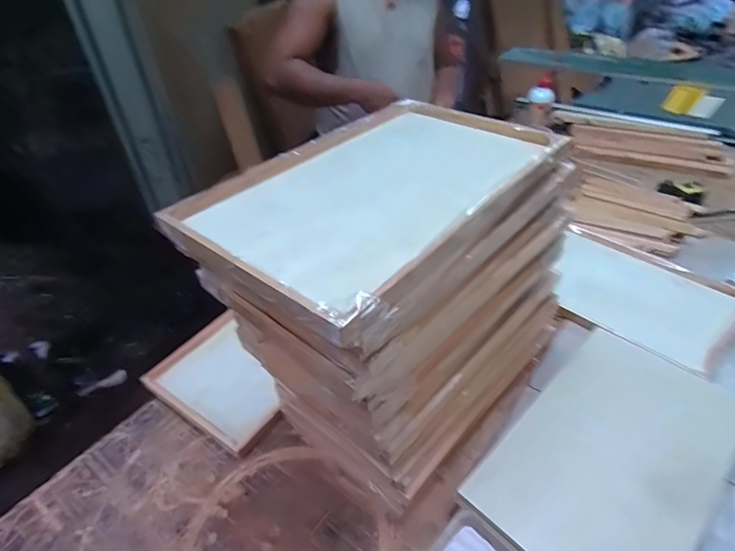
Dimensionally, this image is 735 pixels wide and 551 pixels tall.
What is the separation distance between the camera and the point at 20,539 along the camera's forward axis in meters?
0.575

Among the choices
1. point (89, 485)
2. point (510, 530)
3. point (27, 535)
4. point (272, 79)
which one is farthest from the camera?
point (272, 79)

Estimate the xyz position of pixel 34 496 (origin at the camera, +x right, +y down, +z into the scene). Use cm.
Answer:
(-46.3, 30.8, 61.9)

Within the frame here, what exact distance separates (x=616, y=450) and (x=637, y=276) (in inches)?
16.77

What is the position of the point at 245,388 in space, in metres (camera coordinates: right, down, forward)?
(-0.205, 0.191, 0.748)

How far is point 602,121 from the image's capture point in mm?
1413

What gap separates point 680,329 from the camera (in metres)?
0.783

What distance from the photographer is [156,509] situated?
1.976 feet

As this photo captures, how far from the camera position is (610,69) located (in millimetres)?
1761

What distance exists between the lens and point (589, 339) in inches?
27.64

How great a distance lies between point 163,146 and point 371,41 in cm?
76.7

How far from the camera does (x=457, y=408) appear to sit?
57.7 centimetres

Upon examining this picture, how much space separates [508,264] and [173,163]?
4.328ft

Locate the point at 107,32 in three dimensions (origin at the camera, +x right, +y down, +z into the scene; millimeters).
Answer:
(-713, -668, 1221)

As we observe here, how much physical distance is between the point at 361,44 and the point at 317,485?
101.6cm

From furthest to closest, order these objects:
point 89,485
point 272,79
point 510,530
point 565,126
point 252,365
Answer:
point 565,126
point 272,79
point 252,365
point 89,485
point 510,530

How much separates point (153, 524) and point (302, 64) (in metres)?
1.024

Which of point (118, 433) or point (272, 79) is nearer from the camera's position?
point (118, 433)

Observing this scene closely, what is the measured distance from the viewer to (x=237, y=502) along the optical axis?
0.603 metres

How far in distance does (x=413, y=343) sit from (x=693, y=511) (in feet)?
1.338

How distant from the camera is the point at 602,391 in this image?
0.634 meters

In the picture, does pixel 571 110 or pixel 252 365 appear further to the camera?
pixel 571 110

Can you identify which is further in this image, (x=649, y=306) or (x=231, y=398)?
(x=649, y=306)
